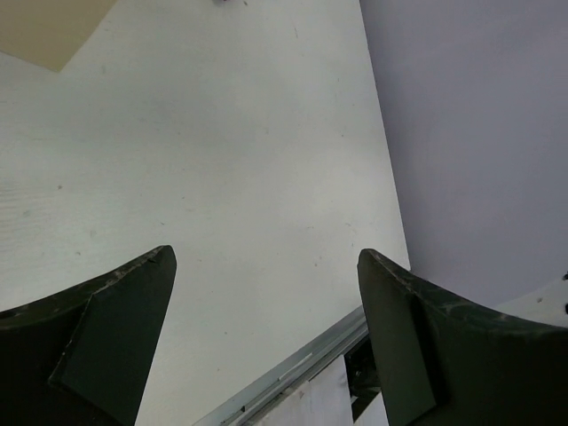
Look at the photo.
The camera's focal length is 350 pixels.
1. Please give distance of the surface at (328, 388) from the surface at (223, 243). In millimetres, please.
Measured in 3D, the distance from the surface at (328, 388) to the surface at (223, 243) is 279 mm.
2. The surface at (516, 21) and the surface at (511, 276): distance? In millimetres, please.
The distance of the surface at (516, 21) from the surface at (511, 276) is about 494 mm.
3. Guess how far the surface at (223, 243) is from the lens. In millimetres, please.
The surface at (223, 243) lies at roughly 397 mm from the camera.
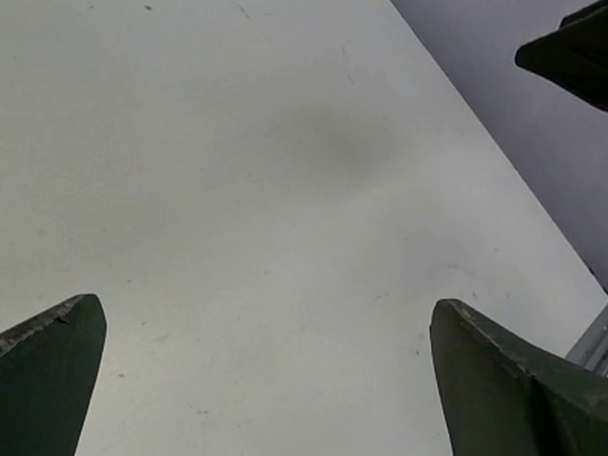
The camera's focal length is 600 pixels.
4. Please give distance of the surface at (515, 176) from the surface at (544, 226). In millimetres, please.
Measured in 3D, the distance from the surface at (515, 176) to the surface at (544, 226) is 73 mm.
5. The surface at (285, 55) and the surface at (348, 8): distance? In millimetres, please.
The distance of the surface at (285, 55) from the surface at (348, 8) is about 166 mm.
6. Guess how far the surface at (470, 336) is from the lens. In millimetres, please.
The surface at (470, 336) lies at roughly 118 mm from the camera.
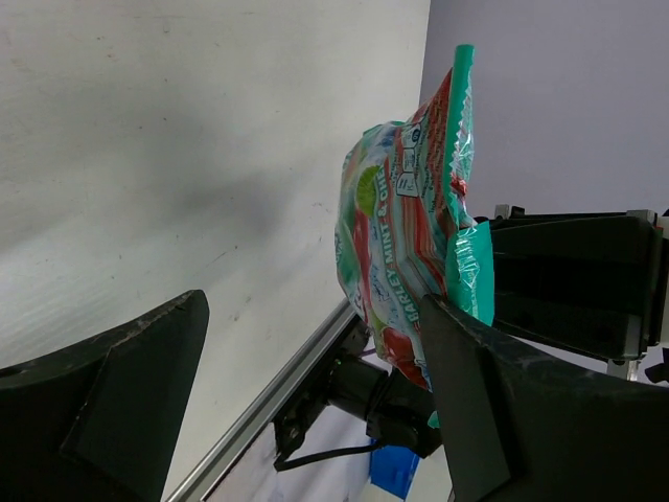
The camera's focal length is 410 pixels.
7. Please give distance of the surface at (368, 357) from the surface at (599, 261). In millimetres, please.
Measured in 3D, the distance from the surface at (368, 357) to the surface at (599, 261) is 428 mm.
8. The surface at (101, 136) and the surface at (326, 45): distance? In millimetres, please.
The distance of the surface at (101, 136) from the surface at (326, 45) is about 186 mm.
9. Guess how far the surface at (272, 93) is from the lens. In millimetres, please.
The surface at (272, 93) lies at roughly 258 mm from the camera.
